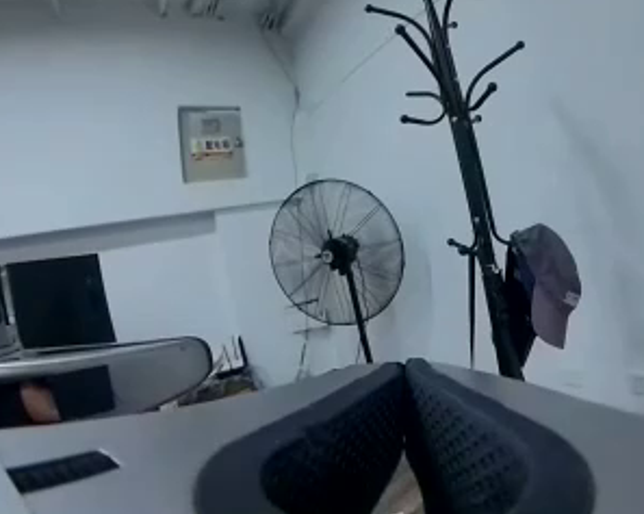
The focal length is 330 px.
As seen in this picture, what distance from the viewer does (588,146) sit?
91.9 centimetres

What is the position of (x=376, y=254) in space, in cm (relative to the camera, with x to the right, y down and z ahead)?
(31.0, -0.8, 190.8)

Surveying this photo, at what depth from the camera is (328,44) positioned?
91.27 inches

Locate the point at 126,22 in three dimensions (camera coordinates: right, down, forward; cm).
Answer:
(-176.3, -185.3, 229.9)

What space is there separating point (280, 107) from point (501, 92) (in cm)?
218.2

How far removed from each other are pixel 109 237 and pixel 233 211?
37.28 inches

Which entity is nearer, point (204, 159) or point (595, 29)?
point (595, 29)

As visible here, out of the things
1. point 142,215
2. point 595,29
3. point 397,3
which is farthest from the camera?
point 142,215

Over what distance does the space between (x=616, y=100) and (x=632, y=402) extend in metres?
1.217

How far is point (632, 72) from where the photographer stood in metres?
0.698

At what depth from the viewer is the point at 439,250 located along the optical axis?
173.9cm

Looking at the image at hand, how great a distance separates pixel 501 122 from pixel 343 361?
2.392m

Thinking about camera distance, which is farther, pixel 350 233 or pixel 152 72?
pixel 152 72

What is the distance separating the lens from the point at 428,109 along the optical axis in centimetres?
159.0

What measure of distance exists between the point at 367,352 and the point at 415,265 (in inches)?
24.10

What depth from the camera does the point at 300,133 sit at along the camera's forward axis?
2.877 metres

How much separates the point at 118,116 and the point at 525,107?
8.994 ft

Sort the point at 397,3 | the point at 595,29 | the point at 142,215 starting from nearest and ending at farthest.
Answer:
1. the point at 595,29
2. the point at 397,3
3. the point at 142,215

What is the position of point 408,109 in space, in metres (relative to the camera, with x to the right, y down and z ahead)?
(0.474, -0.842, 1.717)

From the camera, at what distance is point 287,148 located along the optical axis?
114.14 inches

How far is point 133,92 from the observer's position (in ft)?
7.708

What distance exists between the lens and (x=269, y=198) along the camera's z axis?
110.47 inches
